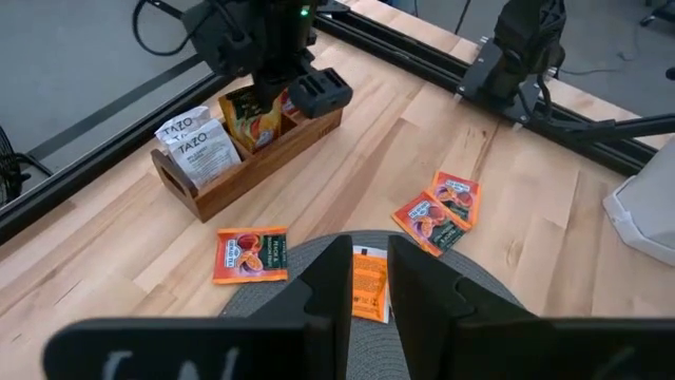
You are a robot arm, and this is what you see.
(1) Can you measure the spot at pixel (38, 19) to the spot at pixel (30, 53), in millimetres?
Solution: 319 millimetres
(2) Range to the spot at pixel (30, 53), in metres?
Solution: 1.730 metres
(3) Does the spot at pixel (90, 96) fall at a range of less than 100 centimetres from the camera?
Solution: no
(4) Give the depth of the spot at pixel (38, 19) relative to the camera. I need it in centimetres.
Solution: 189.3 centimetres
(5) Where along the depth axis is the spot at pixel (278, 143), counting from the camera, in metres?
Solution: 0.414 metres
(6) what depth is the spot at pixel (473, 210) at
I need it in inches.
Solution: 17.6 inches
